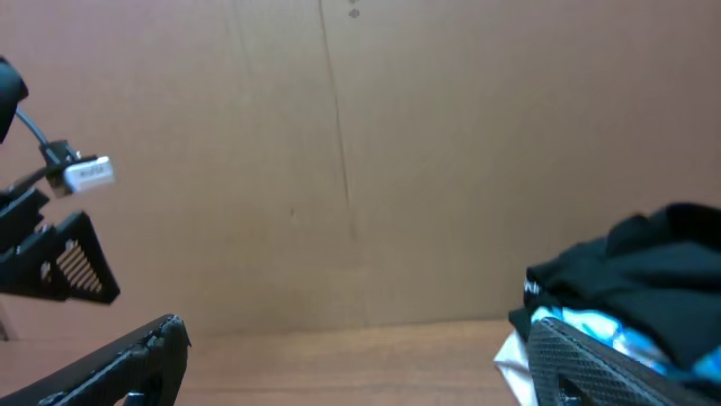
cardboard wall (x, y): [339, 147]
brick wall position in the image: Not in frame.
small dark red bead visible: False.
